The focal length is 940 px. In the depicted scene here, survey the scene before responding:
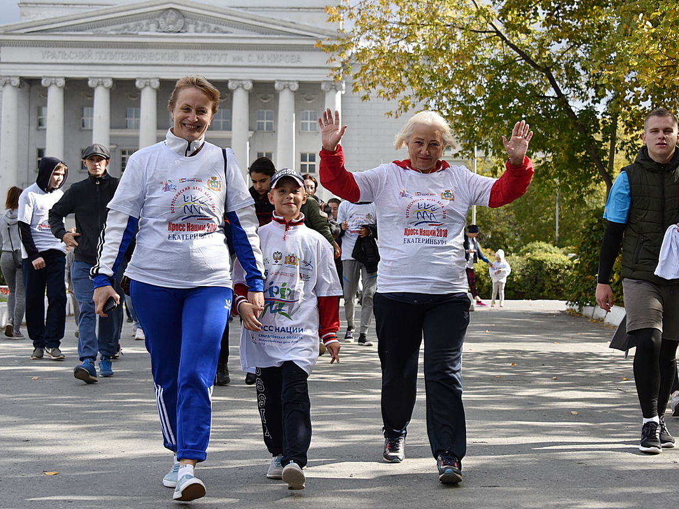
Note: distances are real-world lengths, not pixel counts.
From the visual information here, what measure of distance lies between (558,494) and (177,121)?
2.58 meters

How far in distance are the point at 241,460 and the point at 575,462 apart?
73.1 inches

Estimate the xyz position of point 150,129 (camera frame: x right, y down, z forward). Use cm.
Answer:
(-1198, -794, 5976)

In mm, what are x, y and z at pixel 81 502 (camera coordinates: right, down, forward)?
(-1172, 1130, 4292)

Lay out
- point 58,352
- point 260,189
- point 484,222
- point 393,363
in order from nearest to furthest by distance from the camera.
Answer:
point 393,363
point 260,189
point 58,352
point 484,222

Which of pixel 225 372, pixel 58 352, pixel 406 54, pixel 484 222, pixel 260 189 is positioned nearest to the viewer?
pixel 260 189

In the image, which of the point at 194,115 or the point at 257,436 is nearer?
the point at 194,115

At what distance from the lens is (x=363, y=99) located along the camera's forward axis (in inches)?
962

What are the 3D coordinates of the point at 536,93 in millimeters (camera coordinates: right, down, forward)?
(4076, -3332, 19408)

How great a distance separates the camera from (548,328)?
15.8 metres

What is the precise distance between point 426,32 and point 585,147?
421cm

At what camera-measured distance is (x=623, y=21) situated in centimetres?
1334

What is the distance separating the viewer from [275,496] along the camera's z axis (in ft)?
14.5

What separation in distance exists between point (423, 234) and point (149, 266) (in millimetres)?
1476

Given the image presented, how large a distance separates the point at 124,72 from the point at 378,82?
42012 millimetres

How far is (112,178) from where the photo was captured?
8713mm

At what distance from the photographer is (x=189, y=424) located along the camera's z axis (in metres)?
4.31

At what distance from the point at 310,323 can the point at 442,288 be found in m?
0.73

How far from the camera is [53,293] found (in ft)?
32.3

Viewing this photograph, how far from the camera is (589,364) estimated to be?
409 inches

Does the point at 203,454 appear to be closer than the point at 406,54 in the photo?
Yes

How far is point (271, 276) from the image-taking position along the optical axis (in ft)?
16.4

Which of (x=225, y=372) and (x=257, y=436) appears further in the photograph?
(x=225, y=372)
